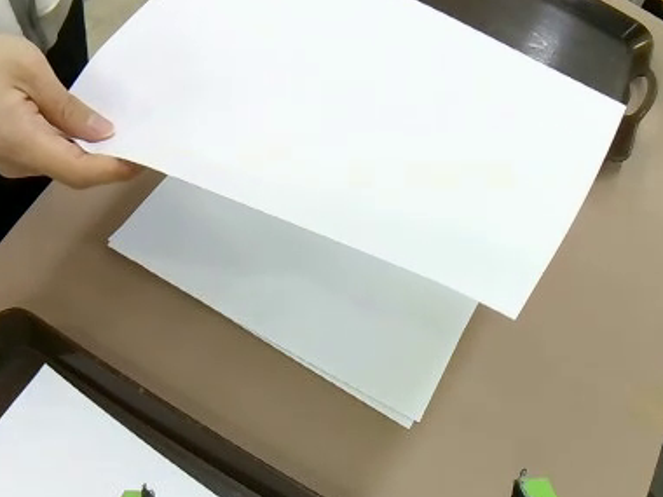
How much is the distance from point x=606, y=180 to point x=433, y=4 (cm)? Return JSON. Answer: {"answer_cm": 29.5}
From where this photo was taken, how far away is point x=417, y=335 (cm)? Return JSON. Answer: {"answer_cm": 51.2}
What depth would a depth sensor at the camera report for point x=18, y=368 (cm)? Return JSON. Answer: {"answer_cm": 44.9}
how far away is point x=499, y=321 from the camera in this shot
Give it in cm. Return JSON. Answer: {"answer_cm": 52.9}
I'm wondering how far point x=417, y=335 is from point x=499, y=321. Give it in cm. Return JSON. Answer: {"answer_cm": 7.7}
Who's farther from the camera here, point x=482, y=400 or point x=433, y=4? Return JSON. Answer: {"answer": "point x=433, y=4"}
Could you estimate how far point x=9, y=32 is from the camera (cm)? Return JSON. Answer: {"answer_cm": 49.9}
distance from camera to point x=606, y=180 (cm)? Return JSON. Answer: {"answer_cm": 62.9}
